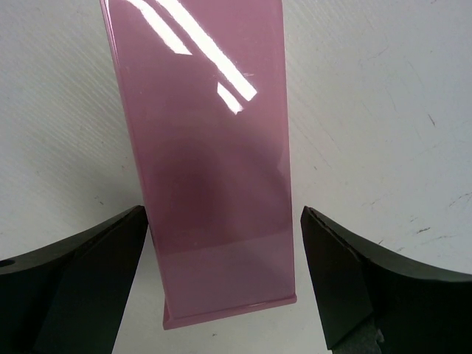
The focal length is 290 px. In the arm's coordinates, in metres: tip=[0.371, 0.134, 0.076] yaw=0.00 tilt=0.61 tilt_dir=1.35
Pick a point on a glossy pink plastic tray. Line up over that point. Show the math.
Glossy pink plastic tray: at (200, 63)
Going straight down, the gripper lands at: (224, 213)
Offset right in the picture ≈ -0.010 m
Offset up in the picture ≈ 0.071 m
Picture right, in the arm's axes = (cos(yaw), sin(yaw)) = (cos(0.00), sin(0.00)) = (1.000, 0.000)
Picture up, in the arm's axes = (-sin(yaw), cos(yaw)) = (0.000, 1.000)
Move = offset right × picture right + offset up × picture up = -0.010 × (1.000, 0.000) + 0.071 × (0.000, 1.000) = (-0.010, 0.071) m
Target = tip + move = (0.371, 0.134) + (-0.010, 0.071) = (0.361, 0.205) m
Length of the move = √((-0.010)² + 0.071²) = 0.072 m
Already lined up (within 0.02 m)? 0.072 ≥ 0.02, so no
